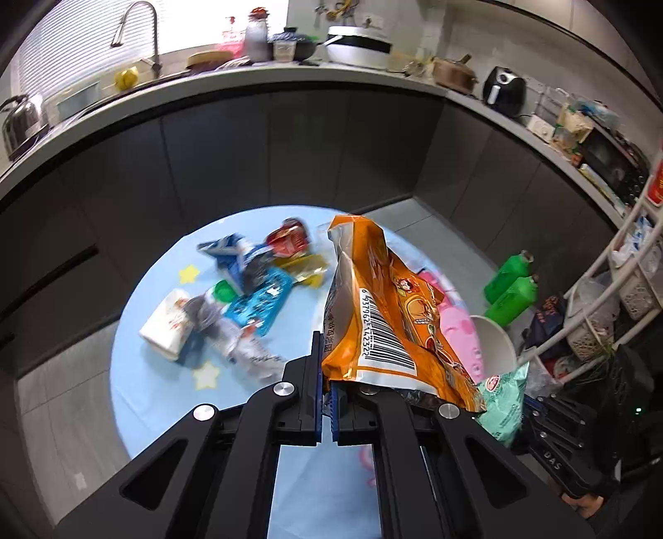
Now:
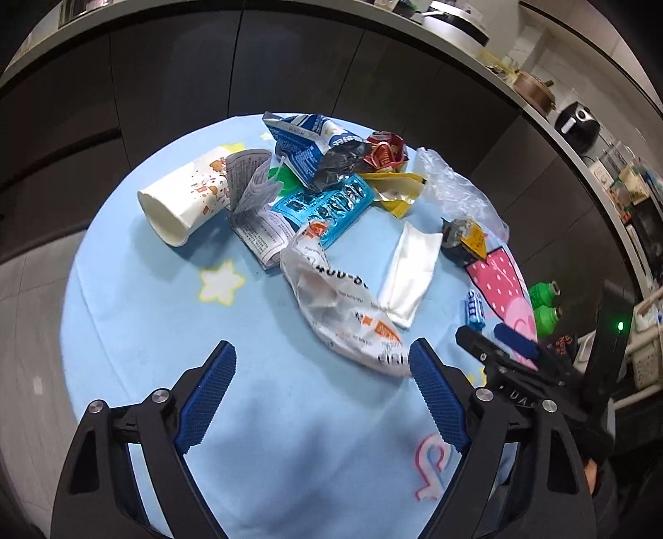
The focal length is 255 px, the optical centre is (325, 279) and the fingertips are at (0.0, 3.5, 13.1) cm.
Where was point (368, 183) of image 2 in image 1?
[287, 270]
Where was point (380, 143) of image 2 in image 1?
[290, 229]
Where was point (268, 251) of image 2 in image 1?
[226, 350]
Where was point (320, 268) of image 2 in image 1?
[254, 358]
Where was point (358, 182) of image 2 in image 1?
[278, 273]
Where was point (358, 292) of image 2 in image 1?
[281, 364]
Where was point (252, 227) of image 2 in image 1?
[214, 335]
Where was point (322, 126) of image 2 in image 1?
[237, 245]
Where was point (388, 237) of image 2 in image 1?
[310, 307]
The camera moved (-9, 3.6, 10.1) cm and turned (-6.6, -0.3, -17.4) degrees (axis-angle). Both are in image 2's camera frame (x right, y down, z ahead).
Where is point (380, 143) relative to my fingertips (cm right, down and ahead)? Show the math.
Same point in image 1: (290, 229)
Lens distortion: too large to triangulate
Depth by eye ≈ 28.7 cm
Right of the camera ≈ 7.0 cm
Down from the camera ≈ -17.3 cm
From the fingertips = (right, down, depth) − fingertips = (7.0, -17.3, 28.7) − (0.0, 3.5, 13.1) = (7.0, -20.8, 15.6) cm
Between the fingers? no
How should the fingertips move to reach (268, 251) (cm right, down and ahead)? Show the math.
Same point in image 1: (226, 350)
Lens distortion: too large to triangulate
Depth by eye ≈ 19.1 cm
Right of the camera = (x − centre x) × depth / focal length = (268 − 325) × 19.1 / 255 = -4.3 cm
Down from the camera = (y − centre y) × depth / focal length = (251 − 279) × 19.1 / 255 = -2.1 cm
From the fingertips = (right, down, depth) − fingertips = (-4.3, -2.1, 19.1) − (0.0, 3.5, 13.1) = (-4.3, -5.6, 6.0) cm
Between the fingers? no
